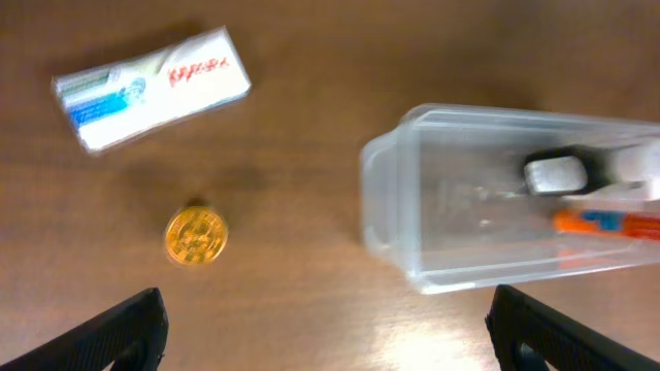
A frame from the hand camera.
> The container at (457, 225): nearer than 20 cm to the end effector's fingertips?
no
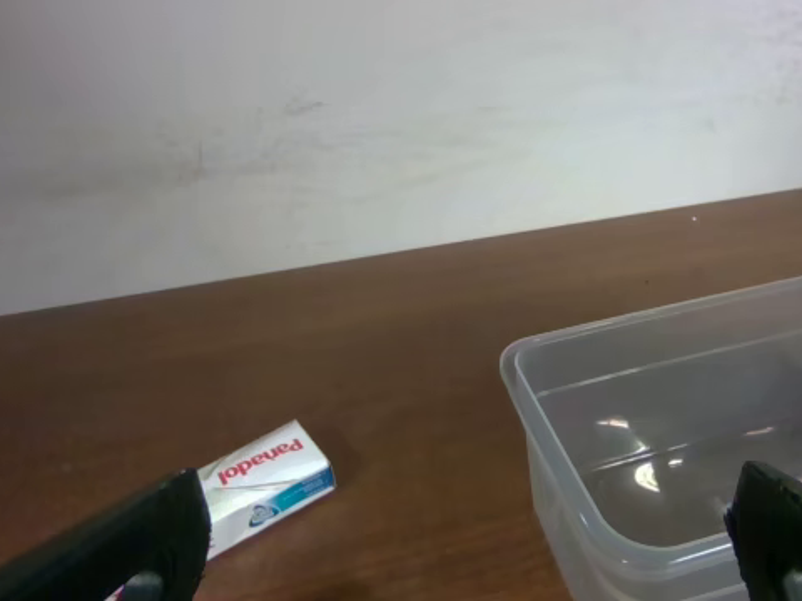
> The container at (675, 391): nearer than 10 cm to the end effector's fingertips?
no
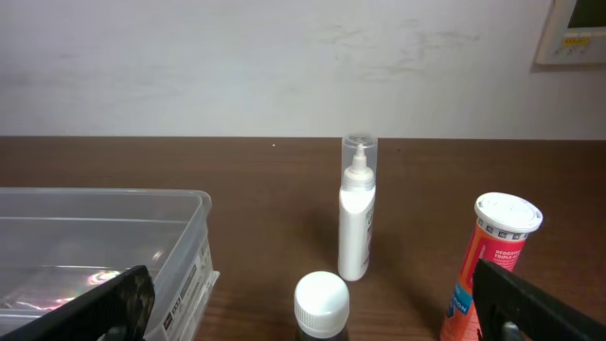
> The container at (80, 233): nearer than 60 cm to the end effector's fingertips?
yes
